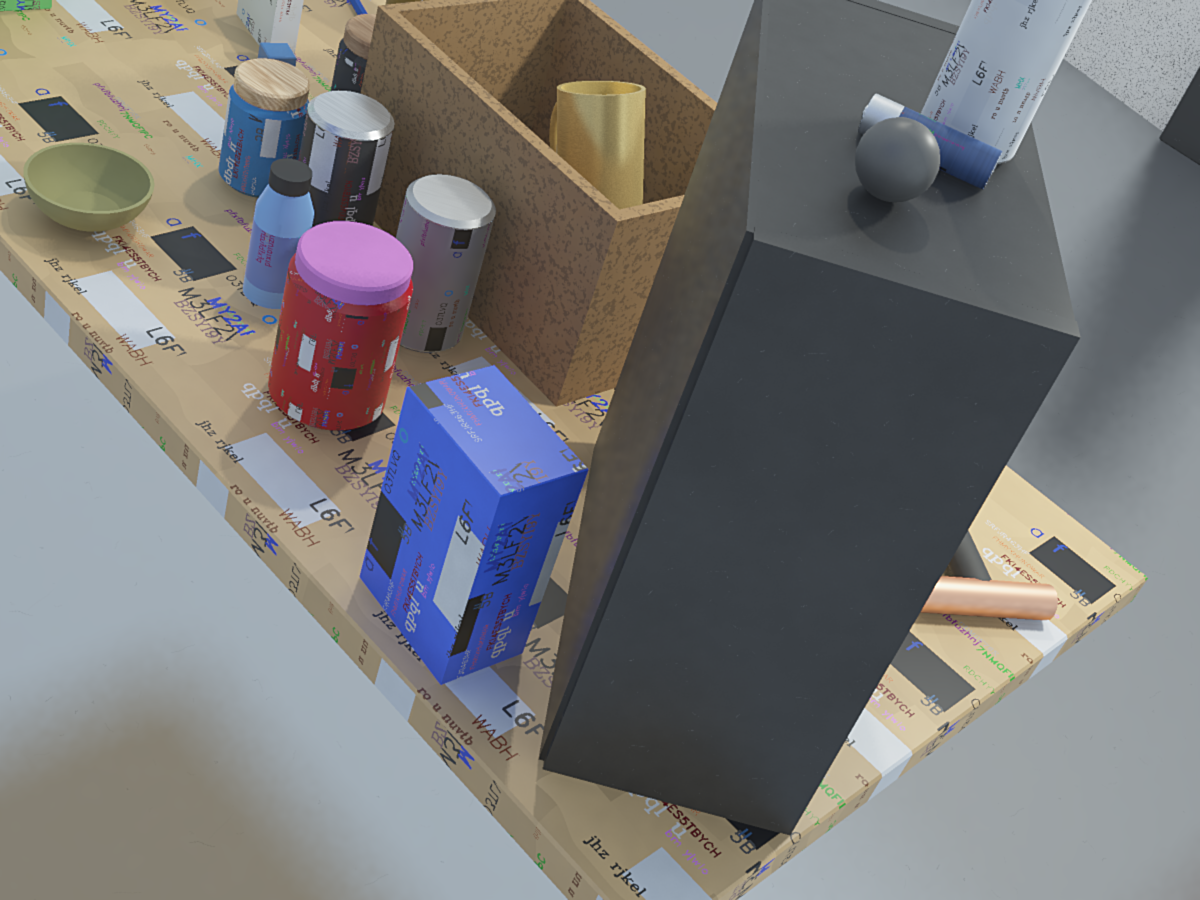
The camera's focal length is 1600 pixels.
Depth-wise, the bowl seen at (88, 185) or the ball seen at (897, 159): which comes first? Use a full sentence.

When the bowl seen at (88, 185) and the ball seen at (897, 159) are compared by distance to the camera, the closer is the ball.

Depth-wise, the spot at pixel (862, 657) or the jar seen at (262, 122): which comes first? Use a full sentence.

When the spot at pixel (862, 657) and the jar seen at (262, 122) are compared by distance to the camera, the closer is the spot at pixel (862, 657).

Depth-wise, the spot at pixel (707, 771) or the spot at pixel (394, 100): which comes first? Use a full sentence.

When the spot at pixel (707, 771) and the spot at pixel (394, 100) are compared by distance to the camera, the closer is the spot at pixel (707, 771).

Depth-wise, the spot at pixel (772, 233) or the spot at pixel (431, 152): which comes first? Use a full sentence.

When the spot at pixel (772, 233) and the spot at pixel (431, 152) are compared by distance to the camera, the closer is the spot at pixel (772, 233).

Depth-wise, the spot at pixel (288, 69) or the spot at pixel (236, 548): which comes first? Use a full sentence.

When the spot at pixel (288, 69) and the spot at pixel (236, 548) are compared by distance to the camera, the closer is the spot at pixel (288, 69).

